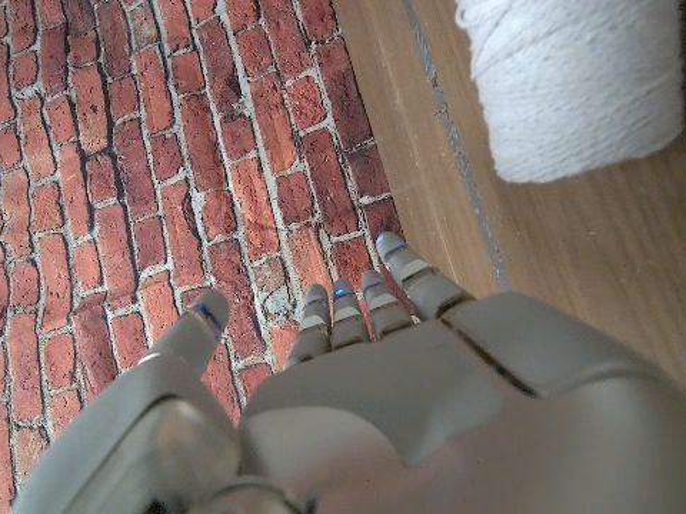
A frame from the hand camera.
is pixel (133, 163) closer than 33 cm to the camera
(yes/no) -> No
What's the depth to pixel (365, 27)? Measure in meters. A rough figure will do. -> 0.43 m
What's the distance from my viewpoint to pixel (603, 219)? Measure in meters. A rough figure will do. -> 0.16 m
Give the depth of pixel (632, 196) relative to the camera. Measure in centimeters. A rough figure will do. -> 14 cm
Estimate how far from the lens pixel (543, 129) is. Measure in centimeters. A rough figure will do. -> 11 cm
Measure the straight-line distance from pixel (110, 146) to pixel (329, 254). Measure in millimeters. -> 476 mm
